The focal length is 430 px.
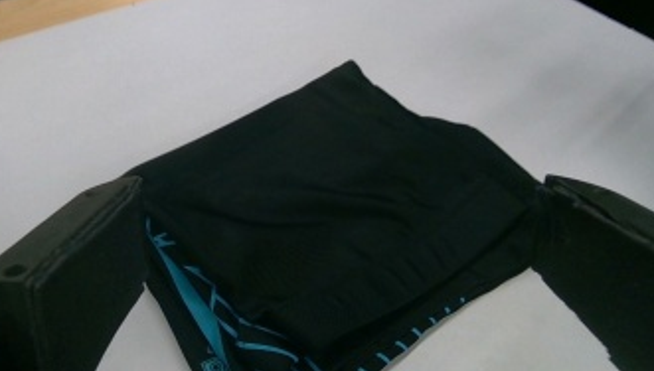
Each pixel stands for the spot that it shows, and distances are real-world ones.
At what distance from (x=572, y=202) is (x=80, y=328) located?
87 millimetres

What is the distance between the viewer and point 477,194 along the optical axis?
9.87 inches

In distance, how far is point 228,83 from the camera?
309mm

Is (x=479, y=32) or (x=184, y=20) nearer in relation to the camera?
(x=184, y=20)

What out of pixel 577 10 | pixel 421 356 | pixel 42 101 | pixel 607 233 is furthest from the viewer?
pixel 577 10

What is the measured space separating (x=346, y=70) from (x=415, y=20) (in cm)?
13.4

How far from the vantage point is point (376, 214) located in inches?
9.36

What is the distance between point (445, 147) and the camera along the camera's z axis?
0.872ft

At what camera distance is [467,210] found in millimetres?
244

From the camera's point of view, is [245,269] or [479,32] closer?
[245,269]

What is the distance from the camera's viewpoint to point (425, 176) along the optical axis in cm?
25.4

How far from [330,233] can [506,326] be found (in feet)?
0.337

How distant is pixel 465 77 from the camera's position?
1.170 ft

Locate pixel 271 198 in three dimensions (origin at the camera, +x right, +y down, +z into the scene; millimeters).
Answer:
(-30, 7, 232)

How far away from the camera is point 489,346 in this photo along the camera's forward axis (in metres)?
0.224

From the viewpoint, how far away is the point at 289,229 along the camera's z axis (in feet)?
0.730

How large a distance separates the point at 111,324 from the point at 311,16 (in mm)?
350

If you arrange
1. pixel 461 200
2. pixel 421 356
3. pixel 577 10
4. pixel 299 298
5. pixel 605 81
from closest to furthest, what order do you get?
pixel 299 298 < pixel 421 356 < pixel 461 200 < pixel 605 81 < pixel 577 10

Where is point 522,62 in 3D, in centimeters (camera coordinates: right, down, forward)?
(17.0, -10.8, 38.2)

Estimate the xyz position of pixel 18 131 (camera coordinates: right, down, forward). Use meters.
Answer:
(-0.195, -0.034, 0.254)

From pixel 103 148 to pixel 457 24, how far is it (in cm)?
32.5

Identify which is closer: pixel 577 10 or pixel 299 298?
pixel 299 298

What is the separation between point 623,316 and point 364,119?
0.210m
